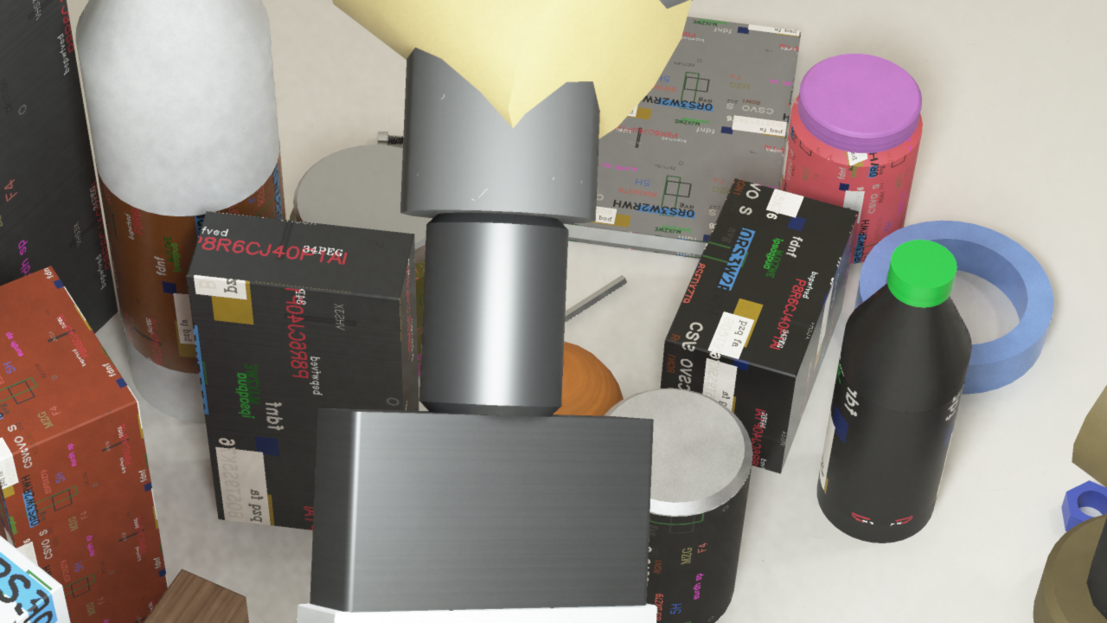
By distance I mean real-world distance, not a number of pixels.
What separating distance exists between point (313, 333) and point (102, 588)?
16.2cm

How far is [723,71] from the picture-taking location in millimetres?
1413

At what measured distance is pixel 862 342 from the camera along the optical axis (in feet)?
3.687

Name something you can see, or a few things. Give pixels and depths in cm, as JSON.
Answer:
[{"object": "jar", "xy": [856, 142], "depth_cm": 126.0}]

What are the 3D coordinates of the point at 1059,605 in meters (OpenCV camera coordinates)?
(0.239, 0.139, 1.145)

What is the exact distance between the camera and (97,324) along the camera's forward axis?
1.283 m

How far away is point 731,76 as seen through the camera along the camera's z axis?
1411mm

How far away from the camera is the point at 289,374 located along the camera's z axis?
1.114m

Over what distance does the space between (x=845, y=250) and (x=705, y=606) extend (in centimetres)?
20.9

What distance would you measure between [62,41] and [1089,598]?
0.554 m

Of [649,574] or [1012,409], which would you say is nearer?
[649,574]

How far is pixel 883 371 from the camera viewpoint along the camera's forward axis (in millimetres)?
1118

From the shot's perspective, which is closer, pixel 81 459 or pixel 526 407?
pixel 526 407

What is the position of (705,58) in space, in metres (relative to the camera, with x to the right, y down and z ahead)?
(0.089, -0.149, 1.420)

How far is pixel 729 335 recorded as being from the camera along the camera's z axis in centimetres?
119.4

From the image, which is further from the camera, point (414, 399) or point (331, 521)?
point (414, 399)

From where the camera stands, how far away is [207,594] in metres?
1.122

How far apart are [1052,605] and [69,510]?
46.1cm
